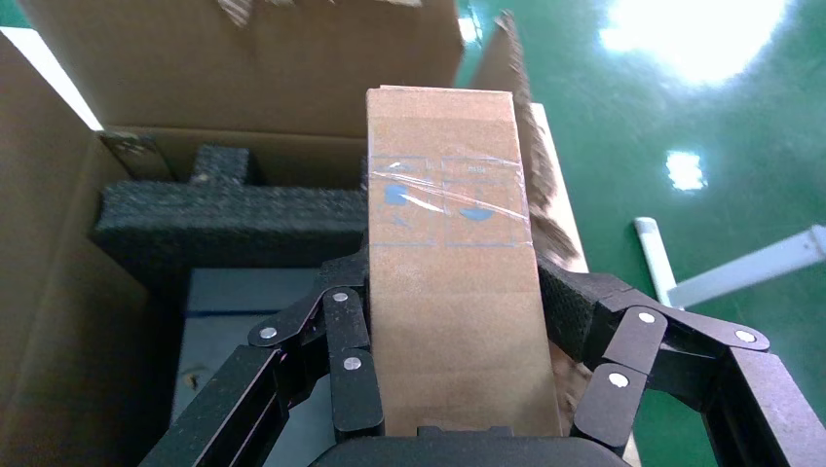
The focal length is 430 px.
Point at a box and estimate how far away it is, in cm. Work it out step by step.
Position in the image: (457, 320)
Edges: (370, 275), (534, 251)
Size in the image = √((534 − 370)² + (275 − 251)²) = 166 px
Physical size ≈ 5.0 cm
Distance = focal length × physical size ÷ size in the image = 430 × 5.0 ÷ 166 = 13.0 cm
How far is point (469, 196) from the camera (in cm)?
13.3
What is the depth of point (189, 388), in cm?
36.4
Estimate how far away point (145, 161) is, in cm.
37.7
